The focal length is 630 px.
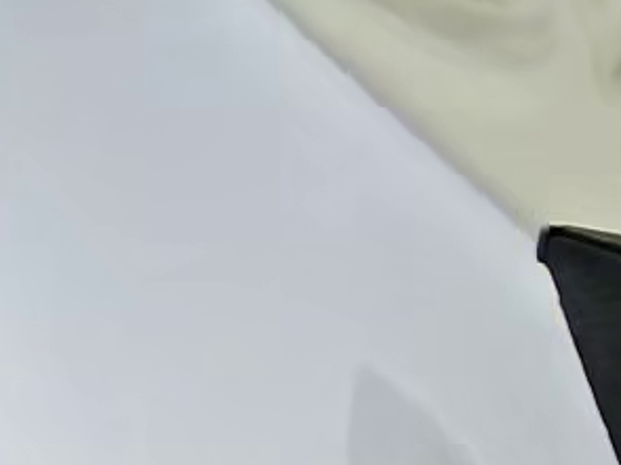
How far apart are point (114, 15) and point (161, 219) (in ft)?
0.497

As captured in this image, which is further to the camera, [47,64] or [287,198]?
[47,64]

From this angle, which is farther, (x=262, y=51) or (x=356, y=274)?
(x=262, y=51)

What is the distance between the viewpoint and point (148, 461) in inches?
7.13

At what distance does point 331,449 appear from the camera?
0.533ft

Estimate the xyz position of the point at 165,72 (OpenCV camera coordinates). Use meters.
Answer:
(-0.068, -0.074, 0.293)

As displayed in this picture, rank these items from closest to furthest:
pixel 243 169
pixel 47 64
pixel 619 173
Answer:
pixel 619 173
pixel 243 169
pixel 47 64

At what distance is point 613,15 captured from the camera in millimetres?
194

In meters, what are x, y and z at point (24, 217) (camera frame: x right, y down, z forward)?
(-0.126, -0.006, 0.273)

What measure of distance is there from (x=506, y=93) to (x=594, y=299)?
0.415 ft

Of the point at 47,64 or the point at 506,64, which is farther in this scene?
the point at 47,64

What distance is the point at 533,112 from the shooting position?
19.2 centimetres

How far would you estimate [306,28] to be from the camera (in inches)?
10.30

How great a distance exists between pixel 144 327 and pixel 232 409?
0.049 m

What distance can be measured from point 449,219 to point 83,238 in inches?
5.72

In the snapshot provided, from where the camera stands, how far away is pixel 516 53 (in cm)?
20.6

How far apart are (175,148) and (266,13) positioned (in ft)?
0.262

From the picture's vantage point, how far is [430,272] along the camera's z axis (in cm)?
18.2

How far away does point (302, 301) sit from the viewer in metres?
0.193

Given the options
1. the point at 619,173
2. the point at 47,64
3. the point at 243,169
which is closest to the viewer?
the point at 619,173

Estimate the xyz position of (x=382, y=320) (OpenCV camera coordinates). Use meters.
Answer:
(0.020, 0.025, 0.179)

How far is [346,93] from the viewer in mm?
240
